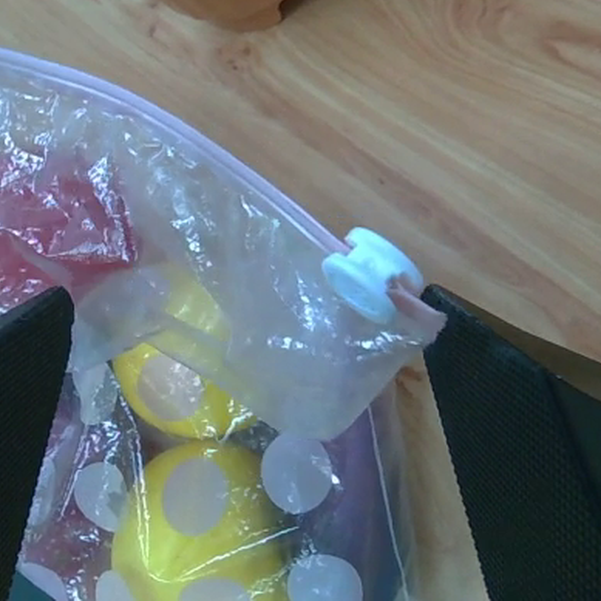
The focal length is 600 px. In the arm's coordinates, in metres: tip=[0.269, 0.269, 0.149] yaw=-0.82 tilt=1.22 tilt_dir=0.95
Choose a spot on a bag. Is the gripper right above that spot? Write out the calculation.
Bag: pixel (223, 465)
Going straight down, the gripper lands at: (395, 356)
Gap right in the picture ≈ -0.045 m
Gap up in the picture ≈ -0.043 m
Picture right, in the arm's axes = (cos(yaw), sin(yaw)) = (cos(-0.82), sin(-0.82)) = (0.682, -0.731)
Picture up, in the arm's axes = (-sin(yaw), cos(yaw)) = (0.731, 0.682)
Move = gap right * picture right + gap up * picture up = -0.045 * (0.682, -0.731) + (-0.043) * (0.731, 0.682) = (-0.062, 0.004) m
Target = tip + move = (0.269, 0.269) + (-0.062, 0.004) = (0.207, 0.273) m
Distance to move = sqrt((-0.062)^2 + 0.004^2) = 0.062 m
Lined up (within 0.02 m)? 0.062 >= 0.02, so no
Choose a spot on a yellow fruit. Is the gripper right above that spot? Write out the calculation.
Yellow fruit: pixel (200, 527)
Going straight down, the gripper lands at: (395, 356)
Gap right in the picture ≈ -0.053 m
Gap up in the picture ≈ -0.063 m
Picture right, in the arm's axes = (cos(yaw), sin(yaw)) = (cos(-0.82), sin(-0.82)) = (0.682, -0.731)
Picture up, in the arm's axes = (-sin(yaw), cos(yaw)) = (0.731, 0.682)
Move = gap right * picture right + gap up * picture up = -0.053 * (0.682, -0.731) + (-0.063) * (0.731, 0.682) = (-0.082, -0.004) m
Target = tip + move = (0.269, 0.269) + (-0.082, -0.004) = (0.187, 0.265) m
Distance to move = sqrt((-0.082)^2 + (-0.004)^2) = 0.082 m
Lined up (within 0.02 m)? 0.082 >= 0.02, so no
